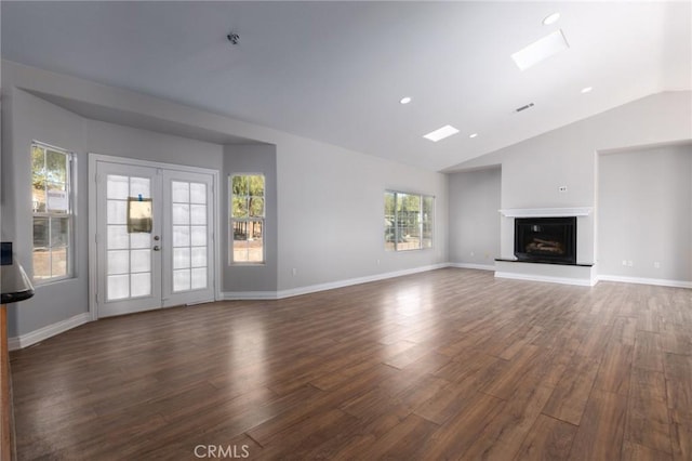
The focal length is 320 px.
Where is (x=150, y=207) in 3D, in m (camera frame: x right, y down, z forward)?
(-2.84, -0.34, 4.70)

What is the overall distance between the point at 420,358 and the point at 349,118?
3841mm

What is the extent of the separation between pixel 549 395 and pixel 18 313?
191 inches

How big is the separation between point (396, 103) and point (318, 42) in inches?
75.7

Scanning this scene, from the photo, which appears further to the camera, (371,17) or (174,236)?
(174,236)

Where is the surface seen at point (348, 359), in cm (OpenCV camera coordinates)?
(2, 118, 295)

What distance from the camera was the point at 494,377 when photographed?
2592 mm

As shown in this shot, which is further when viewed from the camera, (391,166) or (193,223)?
(391,166)

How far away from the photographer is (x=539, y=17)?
140 inches

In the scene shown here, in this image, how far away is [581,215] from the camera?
268 inches

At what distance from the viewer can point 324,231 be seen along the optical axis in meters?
6.17

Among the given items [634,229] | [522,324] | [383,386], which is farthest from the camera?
[634,229]

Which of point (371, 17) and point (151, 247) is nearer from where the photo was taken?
point (371, 17)

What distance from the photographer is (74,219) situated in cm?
403

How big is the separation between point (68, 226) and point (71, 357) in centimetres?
179

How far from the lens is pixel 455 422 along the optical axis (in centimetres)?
200

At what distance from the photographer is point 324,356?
303 centimetres

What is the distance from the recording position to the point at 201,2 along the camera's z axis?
107 inches

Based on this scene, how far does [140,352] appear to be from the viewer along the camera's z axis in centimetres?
315

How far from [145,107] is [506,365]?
15.8ft

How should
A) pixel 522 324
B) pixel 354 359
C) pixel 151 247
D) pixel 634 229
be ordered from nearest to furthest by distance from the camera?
pixel 354 359 < pixel 522 324 < pixel 151 247 < pixel 634 229

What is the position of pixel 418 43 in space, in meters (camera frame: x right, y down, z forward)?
(0.82, -2.09, 3.63)

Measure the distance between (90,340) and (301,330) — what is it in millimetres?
2252
